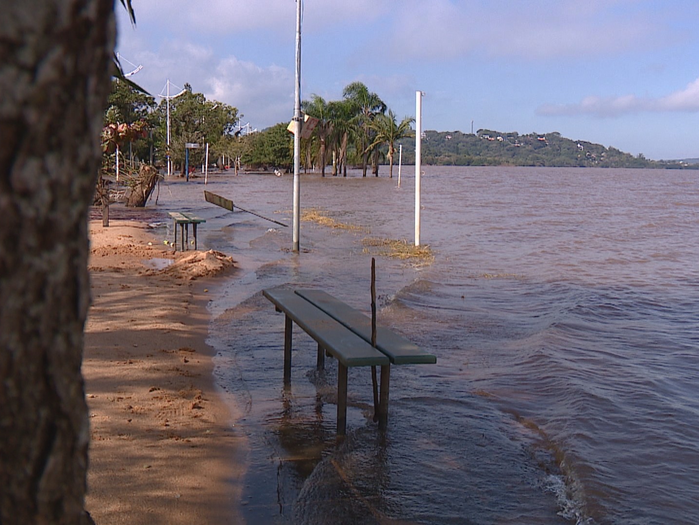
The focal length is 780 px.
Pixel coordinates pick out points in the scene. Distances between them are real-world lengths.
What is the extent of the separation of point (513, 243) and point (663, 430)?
612 inches

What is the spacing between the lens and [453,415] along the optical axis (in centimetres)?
588

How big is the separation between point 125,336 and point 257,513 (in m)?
3.52

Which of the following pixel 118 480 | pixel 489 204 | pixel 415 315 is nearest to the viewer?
pixel 118 480

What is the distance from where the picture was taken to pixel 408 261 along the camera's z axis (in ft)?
51.2

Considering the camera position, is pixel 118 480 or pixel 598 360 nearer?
pixel 118 480

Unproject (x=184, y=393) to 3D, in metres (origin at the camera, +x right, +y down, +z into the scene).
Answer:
(-1.20, 0.95, 5.68)

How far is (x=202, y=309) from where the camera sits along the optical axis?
9143 mm

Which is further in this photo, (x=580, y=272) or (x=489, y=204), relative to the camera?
(x=489, y=204)

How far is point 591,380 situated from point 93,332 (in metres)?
4.56

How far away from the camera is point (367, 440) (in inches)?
201

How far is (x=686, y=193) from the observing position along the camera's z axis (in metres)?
60.1

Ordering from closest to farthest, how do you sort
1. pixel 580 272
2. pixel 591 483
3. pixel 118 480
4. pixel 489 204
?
1. pixel 118 480
2. pixel 591 483
3. pixel 580 272
4. pixel 489 204

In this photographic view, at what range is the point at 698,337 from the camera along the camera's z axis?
9534 mm

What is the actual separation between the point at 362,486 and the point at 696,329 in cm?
711

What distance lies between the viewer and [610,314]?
10941mm

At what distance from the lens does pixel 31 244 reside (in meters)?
1.18

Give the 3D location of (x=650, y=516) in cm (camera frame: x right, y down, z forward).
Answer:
(172, 144, 444)

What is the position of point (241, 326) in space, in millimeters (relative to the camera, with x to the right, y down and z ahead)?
(-1158, 693, 8408)

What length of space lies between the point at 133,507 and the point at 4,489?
273cm

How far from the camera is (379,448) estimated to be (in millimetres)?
5011

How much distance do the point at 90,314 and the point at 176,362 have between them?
1648 millimetres

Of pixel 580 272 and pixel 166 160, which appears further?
pixel 166 160
